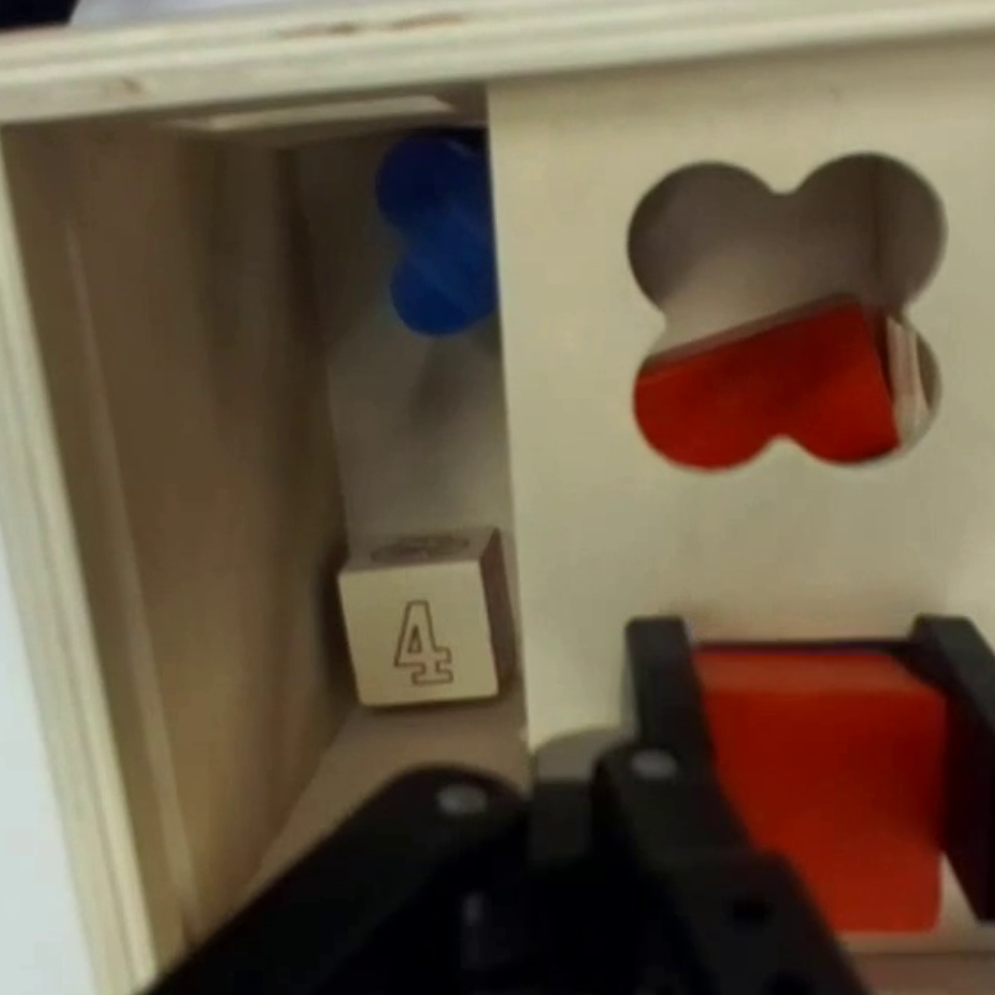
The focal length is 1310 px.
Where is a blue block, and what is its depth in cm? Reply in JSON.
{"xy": [442, 238], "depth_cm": 23.9}
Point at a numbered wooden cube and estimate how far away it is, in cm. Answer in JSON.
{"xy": [422, 635], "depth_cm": 27.8}
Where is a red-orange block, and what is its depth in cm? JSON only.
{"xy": [833, 790], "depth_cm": 15.5}
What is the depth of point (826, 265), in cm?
27.4
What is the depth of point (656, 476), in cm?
17.2
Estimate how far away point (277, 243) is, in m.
0.263
